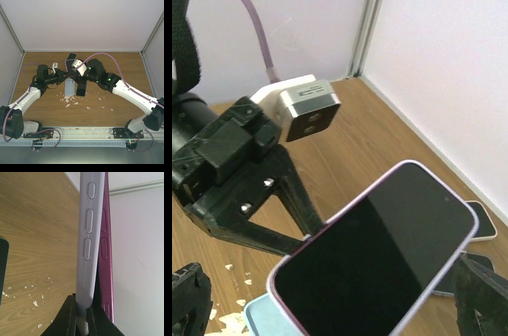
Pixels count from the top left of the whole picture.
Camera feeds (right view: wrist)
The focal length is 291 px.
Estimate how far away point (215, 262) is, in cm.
39.8
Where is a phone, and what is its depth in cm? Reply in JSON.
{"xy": [377, 259], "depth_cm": 18.6}
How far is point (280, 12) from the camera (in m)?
0.588
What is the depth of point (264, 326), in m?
0.354
